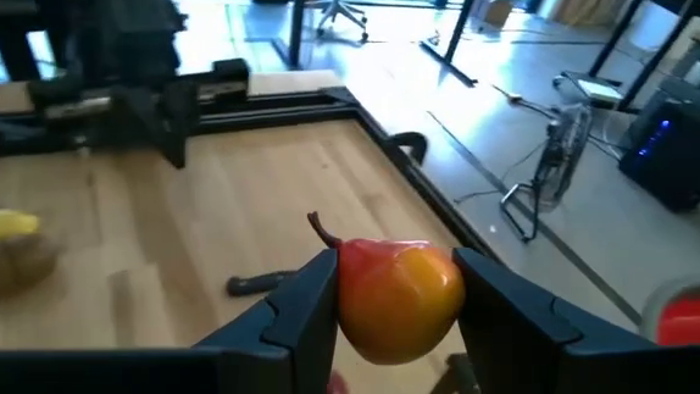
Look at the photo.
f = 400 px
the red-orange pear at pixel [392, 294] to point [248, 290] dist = 0.36 m
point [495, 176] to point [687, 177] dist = 1.25 m
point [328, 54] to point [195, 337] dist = 2.96 m
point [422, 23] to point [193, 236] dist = 4.09 m
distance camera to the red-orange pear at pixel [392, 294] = 0.09 m
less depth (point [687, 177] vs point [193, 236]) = Point [193, 236]
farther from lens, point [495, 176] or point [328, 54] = Point [328, 54]
